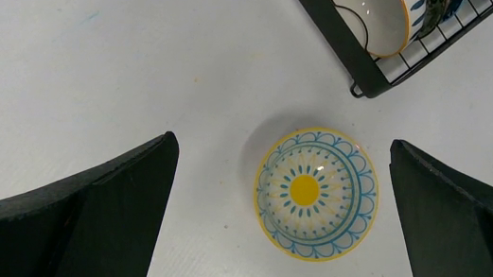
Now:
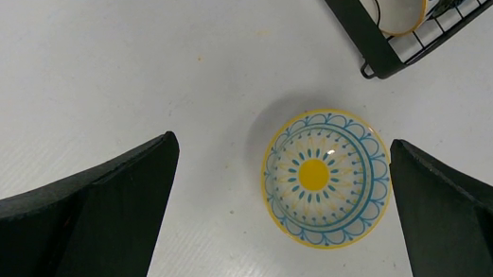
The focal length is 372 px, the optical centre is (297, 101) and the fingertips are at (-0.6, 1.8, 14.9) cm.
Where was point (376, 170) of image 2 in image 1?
[363, 186]
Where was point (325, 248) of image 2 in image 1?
[315, 260]
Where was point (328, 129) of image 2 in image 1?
[318, 146]
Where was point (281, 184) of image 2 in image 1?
[273, 199]
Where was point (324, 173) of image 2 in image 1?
[314, 188]
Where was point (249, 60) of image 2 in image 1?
[243, 81]
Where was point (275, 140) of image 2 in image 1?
[267, 157]
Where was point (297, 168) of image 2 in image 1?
[289, 184]
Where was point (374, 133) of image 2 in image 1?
[361, 151]
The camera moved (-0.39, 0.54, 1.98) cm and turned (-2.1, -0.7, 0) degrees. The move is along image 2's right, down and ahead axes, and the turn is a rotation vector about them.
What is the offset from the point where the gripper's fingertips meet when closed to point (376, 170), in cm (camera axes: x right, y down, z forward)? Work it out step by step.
Match in image 1: (363, 186)
Lens distortion: small
Corrected for the turn = (363, 186) rotated by (2.1, 0.7, 0) degrees = (367, 172)
Disparity in x = 367 − 376 = -9 px, too small to triangulate
Estimated depth ≈ 35.2 cm
Right of the camera = (x − centre x) × depth / focal length = (376 − 297) × 35.2 / 372 = 7.5 cm
Down from the camera = (y − centre y) × depth / focal length = (170 − 101) × 35.2 / 372 = 6.5 cm
Offset = (right, down, depth) − fingertips = (7.5, 6.5, 35.2) − (-0.6, 1.8, 14.9) = (8.1, 4.7, 20.3) cm
Between the fingers? no
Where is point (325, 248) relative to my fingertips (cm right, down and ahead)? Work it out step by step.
Match in image 1: (315, 260)
Lens distortion: small
Corrected for the turn = (315, 260) rotated by (2.1, 0.7, 0) degrees = (319, 244)
Disparity in x = 319 − 325 = -6 px, too small to triangulate
Estimated depth ≈ 31.4 cm
Right of the camera = (x − centre x) × depth / focal length = (325 − 297) × 31.4 / 372 = 2.4 cm
Down from the camera = (y − centre y) × depth / focal length = (248 − 101) × 31.4 / 372 = 12.4 cm
Offset = (right, down, depth) − fingertips = (2.4, 12.4, 31.4) − (-0.6, 1.8, 14.9) = (3.0, 10.6, 16.5) cm
Between the fingers? no
